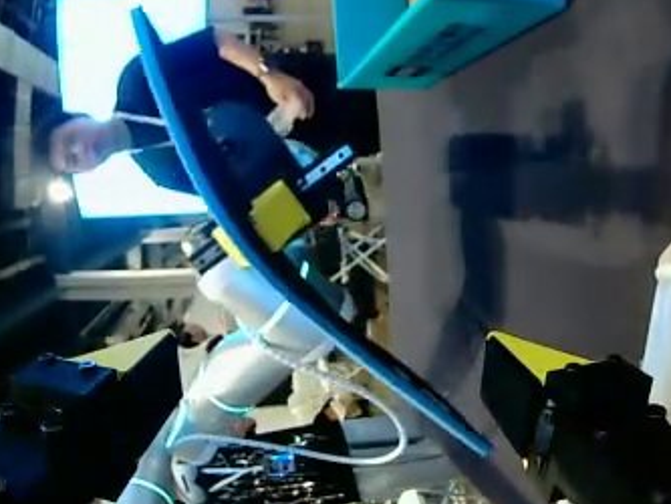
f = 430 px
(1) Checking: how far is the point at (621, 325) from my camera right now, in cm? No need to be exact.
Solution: approximately 32 cm
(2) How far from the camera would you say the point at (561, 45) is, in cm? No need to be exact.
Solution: approximately 34 cm
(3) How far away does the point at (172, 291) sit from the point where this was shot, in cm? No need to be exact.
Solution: approximately 656 cm
